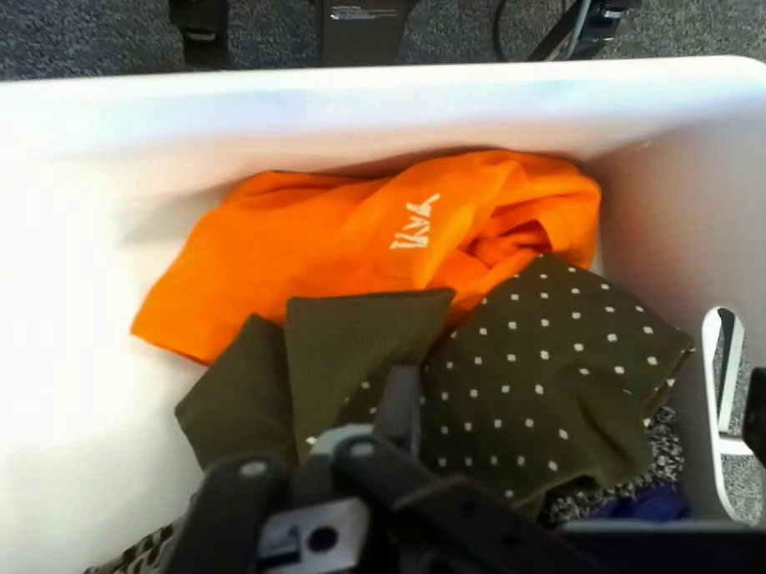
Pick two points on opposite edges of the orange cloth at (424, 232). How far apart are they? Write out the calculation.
True size ≈ 22.2 cm
Edge pixels: (154, 283), (600, 199)
Apparent size = √((600 - 154)² + (283 - 199)²) = 454 px
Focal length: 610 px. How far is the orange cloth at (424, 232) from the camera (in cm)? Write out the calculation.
Distance = focal length × true size / apparent size = 610 × 22.2 / 454 = 29.8 cm
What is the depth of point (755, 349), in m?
0.254
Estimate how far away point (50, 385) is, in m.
0.312
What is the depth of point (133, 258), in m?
0.320
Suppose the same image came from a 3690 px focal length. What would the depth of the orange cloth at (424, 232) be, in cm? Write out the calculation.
Distance = focal length × true size / apparent size = 3690 × 22.2 / 454 = 180.4 cm
